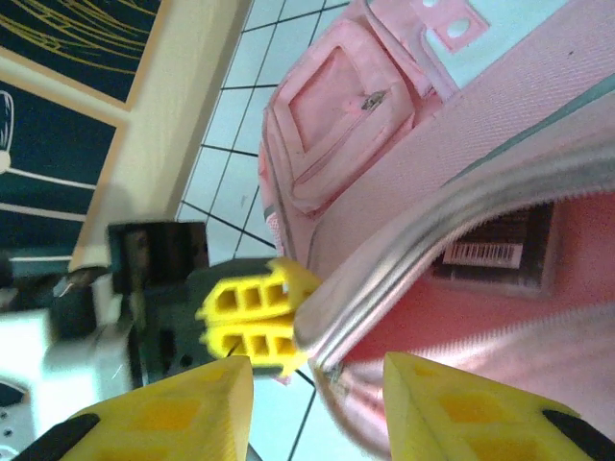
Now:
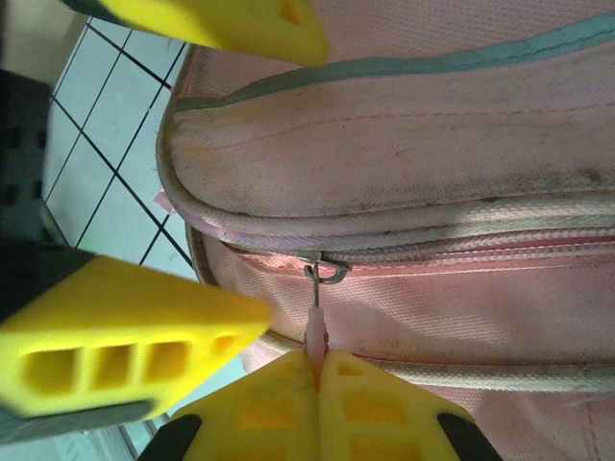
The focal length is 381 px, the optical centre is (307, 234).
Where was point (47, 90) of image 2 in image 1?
moved
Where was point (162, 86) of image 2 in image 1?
[242, 234]
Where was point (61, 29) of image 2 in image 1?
[163, 207]
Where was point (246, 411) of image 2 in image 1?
on the gripper
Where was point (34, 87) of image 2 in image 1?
moved
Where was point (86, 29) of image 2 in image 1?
[182, 204]
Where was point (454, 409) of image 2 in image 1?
on the gripper
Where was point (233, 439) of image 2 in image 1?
on the gripper
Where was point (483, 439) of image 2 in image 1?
on the gripper
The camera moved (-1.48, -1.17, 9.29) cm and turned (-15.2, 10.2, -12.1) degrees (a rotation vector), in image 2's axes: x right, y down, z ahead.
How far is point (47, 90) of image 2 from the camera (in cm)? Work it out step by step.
Match in image 1: it moved, so can't triangulate
Estimated depth ≈ 11.1 cm
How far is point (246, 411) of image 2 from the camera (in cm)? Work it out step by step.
Match in image 1: it moves with the camera, so can't triangulate
Estimated depth ≈ 6.9 cm
